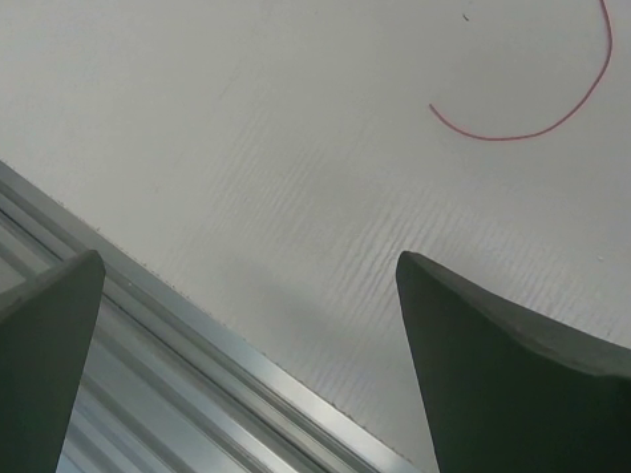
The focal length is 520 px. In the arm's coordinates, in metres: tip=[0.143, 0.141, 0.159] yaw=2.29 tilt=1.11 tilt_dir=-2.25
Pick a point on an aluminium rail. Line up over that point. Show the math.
Aluminium rail: at (156, 319)
Going straight down, the gripper lands at: (338, 286)
Gap right in the image ≈ -0.116 m
Gap up in the image ≈ -0.019 m
Image right, in the arm's axes = (cos(yaw), sin(yaw)) = (cos(2.29), sin(2.29)) = (-0.659, 0.752)
Image up, in the arm's axes = (-sin(yaw), cos(yaw)) = (-0.752, -0.659)
Move = gap right × image right + gap up × image up = -0.116 × (-0.659, 0.752) + (-0.019) × (-0.752, -0.659) = (0.091, -0.075) m
Goal = tip + move = (0.143, 0.141) + (0.091, -0.075) = (0.234, 0.066) m
Distance to move = √(0.091² + (-0.075)²) = 0.118 m
Lined up before the move (within 0.02 m)? 0.118 ≥ 0.02, so no
